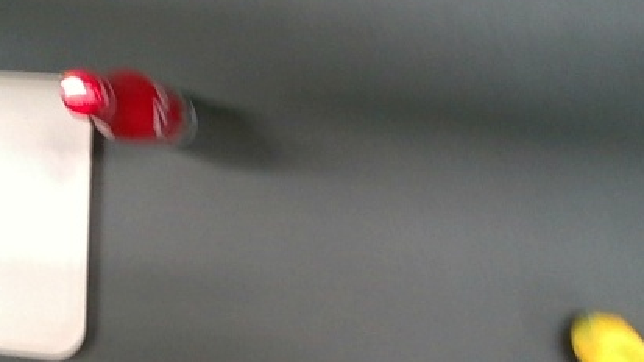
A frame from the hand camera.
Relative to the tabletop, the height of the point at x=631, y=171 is 0.0 centimeters.
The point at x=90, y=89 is 18.2 centimeters above the tabletop.
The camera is 55.6 centimeters above the tabletop.
